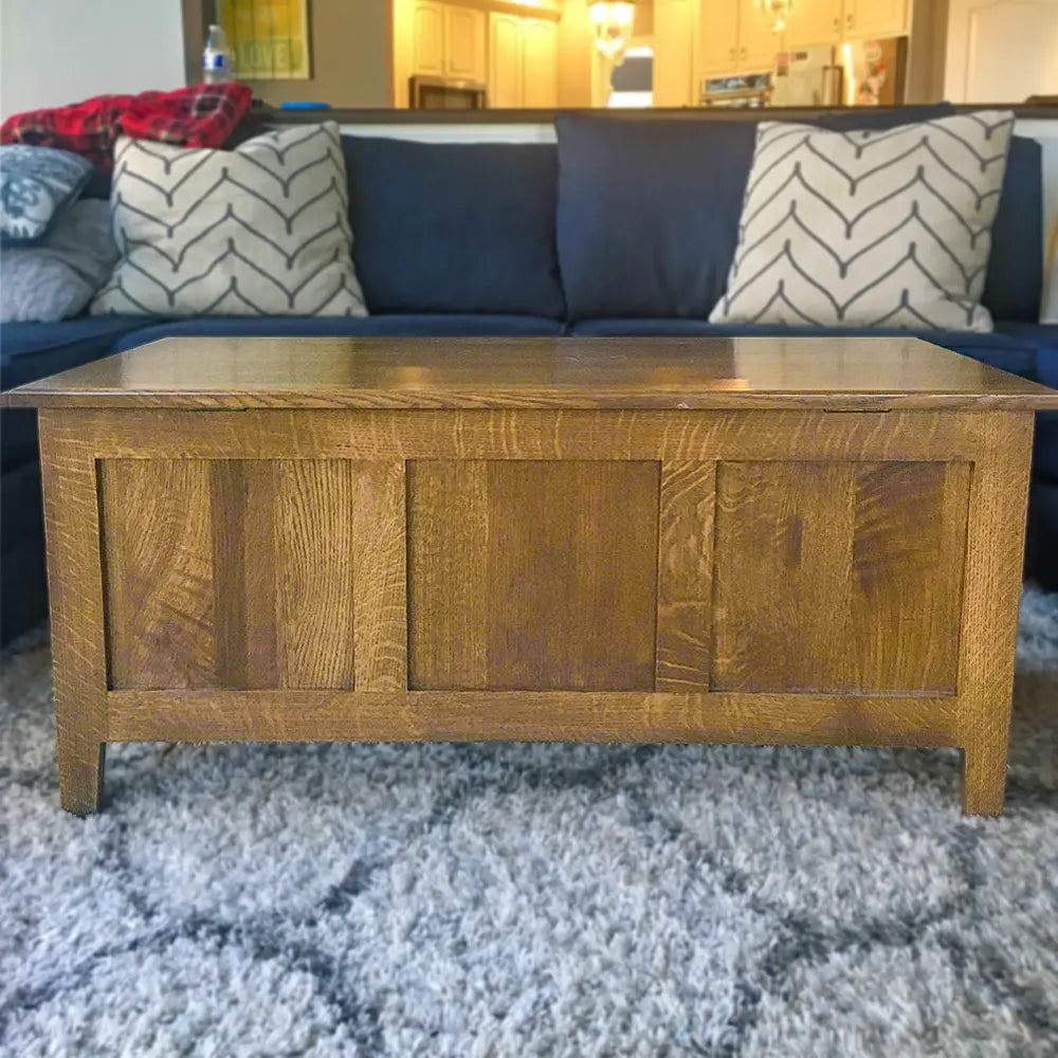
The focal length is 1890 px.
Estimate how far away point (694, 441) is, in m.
2.050
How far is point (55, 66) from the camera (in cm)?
406.6
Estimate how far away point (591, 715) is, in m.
2.111
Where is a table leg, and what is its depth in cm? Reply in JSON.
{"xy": [76, 612], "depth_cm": 208.9}
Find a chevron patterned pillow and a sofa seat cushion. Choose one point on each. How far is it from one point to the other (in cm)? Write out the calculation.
Chevron patterned pillow: at (870, 225), depth ≈ 313.1 cm
Sofa seat cushion: at (956, 342), depth ≈ 293.4 cm
Difference across the image ≈ 23.4 cm
Depth difference = 313.1 − 293.4 = 19.7 cm
Total distance = √(difference across the image² + depth difference²) = √(23.4² + 19.7²) = 30.6 cm
